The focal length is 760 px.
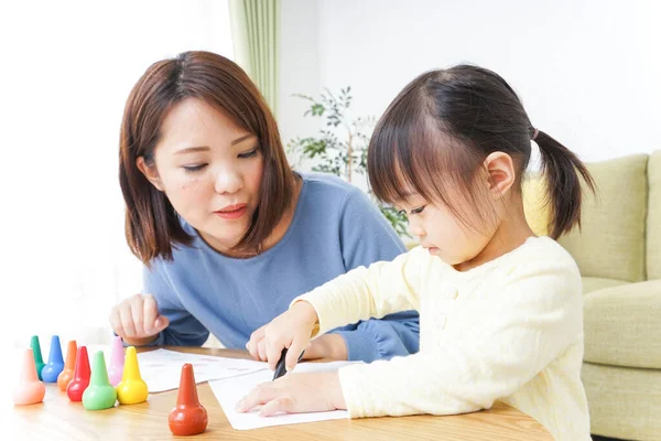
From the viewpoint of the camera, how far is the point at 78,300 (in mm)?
3744

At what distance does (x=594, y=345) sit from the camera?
2635 mm

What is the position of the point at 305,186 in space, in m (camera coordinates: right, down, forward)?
(-0.05, -0.07, 1.57)

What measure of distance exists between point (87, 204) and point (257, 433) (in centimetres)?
316

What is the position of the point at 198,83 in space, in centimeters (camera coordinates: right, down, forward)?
(-23, -24, 136)

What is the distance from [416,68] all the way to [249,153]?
3.46m

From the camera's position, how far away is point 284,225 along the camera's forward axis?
5.05 feet

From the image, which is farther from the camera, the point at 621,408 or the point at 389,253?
the point at 621,408

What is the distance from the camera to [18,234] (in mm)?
3523

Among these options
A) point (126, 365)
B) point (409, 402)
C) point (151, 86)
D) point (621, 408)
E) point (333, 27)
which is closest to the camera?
point (409, 402)

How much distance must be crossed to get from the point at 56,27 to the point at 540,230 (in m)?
2.44

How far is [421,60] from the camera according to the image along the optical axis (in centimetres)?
466

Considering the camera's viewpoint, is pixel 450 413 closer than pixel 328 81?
Yes

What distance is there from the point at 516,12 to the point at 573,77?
520mm

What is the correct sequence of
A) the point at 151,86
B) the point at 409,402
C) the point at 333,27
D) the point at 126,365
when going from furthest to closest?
the point at 333,27 > the point at 151,86 > the point at 126,365 > the point at 409,402

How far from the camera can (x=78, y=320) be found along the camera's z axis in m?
3.76

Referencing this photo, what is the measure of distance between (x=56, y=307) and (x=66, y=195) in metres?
0.54

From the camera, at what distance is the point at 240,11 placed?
4.60 meters

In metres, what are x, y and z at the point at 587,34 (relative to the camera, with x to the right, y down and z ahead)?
(1.29, -0.93, 3.84)

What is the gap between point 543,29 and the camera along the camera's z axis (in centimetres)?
402

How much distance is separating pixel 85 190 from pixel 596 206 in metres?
2.41

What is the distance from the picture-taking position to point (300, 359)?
3.97 ft

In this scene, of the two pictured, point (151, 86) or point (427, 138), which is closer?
point (427, 138)
